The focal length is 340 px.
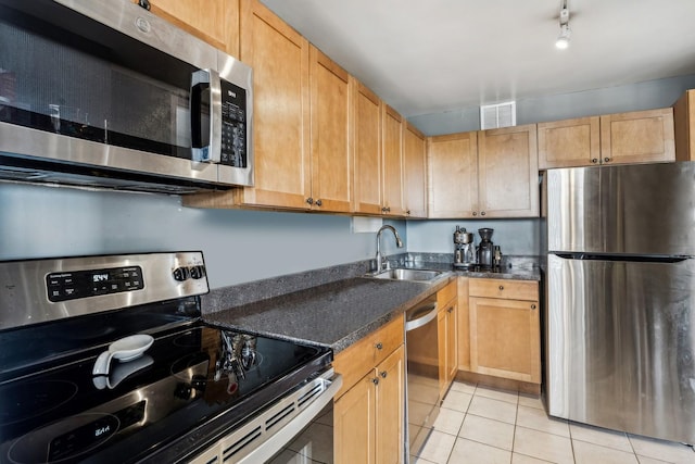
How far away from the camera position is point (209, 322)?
1.28 metres

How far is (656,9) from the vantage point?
172 centimetres

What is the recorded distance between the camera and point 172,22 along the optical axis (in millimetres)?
964

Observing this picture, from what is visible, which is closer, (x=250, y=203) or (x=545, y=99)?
(x=250, y=203)

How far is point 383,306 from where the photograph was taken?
4.88ft

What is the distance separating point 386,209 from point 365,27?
3.47 ft

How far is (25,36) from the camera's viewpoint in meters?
0.67

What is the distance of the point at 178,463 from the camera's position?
0.58 meters

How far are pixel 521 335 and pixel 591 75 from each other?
6.47 ft

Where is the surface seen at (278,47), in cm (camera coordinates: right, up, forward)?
(-27, 73, 134)

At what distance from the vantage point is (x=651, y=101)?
258 centimetres

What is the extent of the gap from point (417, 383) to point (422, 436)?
1.21 ft

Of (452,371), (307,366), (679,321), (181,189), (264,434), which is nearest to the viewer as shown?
(264,434)

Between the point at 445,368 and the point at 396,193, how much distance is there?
1.26 m

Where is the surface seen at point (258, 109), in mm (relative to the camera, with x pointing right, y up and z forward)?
(-327, 453, 1243)

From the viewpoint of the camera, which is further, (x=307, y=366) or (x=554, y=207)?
(x=554, y=207)

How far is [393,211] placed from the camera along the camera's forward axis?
2.35 metres

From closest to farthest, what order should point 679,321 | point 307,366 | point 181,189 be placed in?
point 307,366
point 181,189
point 679,321

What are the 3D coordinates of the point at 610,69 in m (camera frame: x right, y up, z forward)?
(1.85, 1.15, 2.37)

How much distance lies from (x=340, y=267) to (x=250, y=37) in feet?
4.82

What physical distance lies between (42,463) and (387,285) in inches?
65.8

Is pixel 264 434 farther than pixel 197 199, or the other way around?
pixel 197 199

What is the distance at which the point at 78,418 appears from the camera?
66 cm
